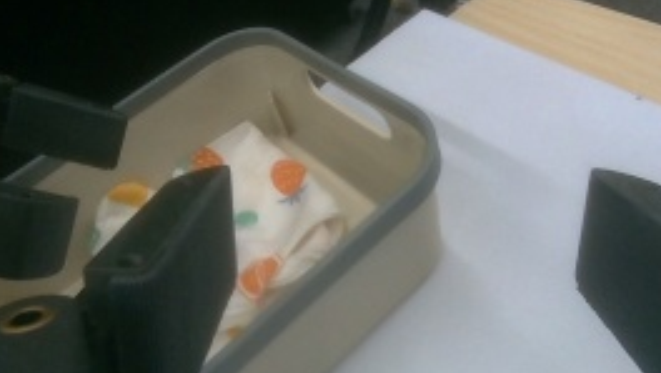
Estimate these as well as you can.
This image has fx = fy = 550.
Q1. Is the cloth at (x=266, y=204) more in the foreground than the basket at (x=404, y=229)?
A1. No

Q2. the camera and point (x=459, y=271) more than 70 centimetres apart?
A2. No

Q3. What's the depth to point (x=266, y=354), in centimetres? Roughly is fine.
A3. 23 centimetres

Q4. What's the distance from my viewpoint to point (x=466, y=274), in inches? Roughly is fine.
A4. 12 inches

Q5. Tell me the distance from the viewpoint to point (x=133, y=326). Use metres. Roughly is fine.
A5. 0.06 metres

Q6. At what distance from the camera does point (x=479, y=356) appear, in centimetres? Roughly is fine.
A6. 27 centimetres

